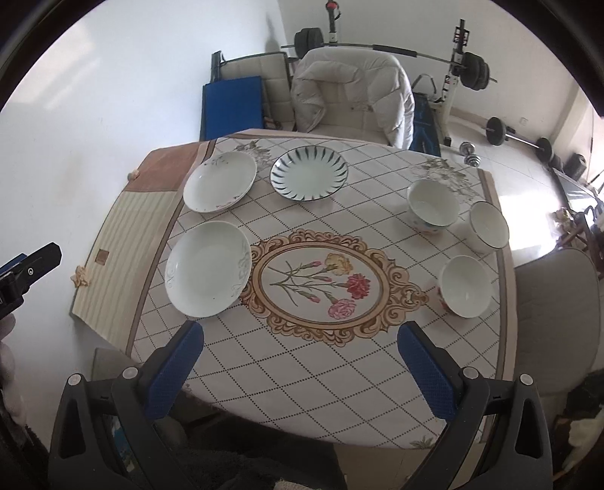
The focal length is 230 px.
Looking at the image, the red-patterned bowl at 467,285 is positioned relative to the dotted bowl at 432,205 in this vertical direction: down.
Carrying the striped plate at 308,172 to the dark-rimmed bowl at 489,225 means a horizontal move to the right in the frame.
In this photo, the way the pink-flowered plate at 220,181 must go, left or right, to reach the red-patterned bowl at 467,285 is right.
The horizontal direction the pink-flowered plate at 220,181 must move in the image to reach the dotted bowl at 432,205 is right.
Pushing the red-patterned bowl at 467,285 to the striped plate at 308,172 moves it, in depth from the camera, farther
